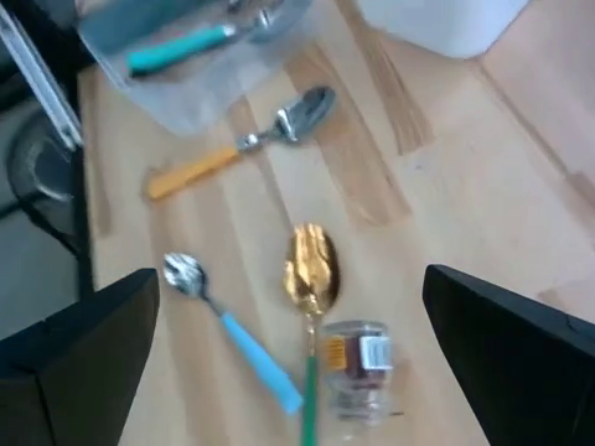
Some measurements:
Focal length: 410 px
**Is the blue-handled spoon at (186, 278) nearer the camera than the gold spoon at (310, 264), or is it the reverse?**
The gold spoon.

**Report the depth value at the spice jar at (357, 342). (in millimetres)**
Approximately 237 mm.

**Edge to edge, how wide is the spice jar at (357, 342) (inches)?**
Approximately 1.5 in.

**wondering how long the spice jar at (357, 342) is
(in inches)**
Approximately 2.2 in.

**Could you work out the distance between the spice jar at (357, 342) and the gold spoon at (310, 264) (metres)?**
Approximately 0.064 m.

